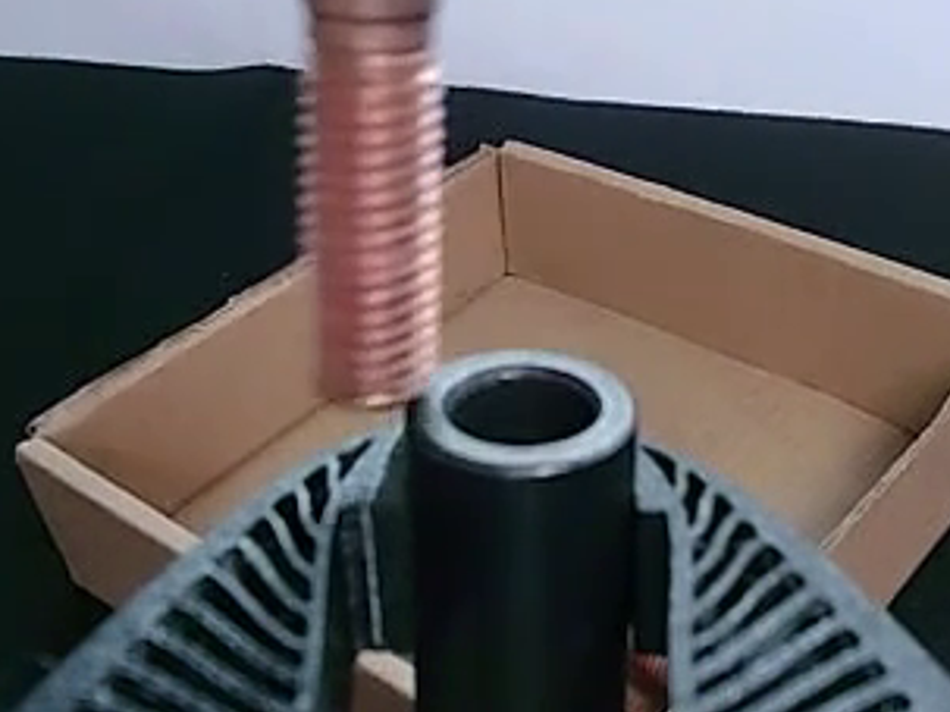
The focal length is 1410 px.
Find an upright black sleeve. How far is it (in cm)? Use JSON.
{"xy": [515, 594], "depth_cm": 11.5}
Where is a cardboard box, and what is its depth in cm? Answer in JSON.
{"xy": [823, 312], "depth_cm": 38.9}
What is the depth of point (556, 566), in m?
0.114
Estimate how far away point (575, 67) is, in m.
0.564
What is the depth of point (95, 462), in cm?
32.7
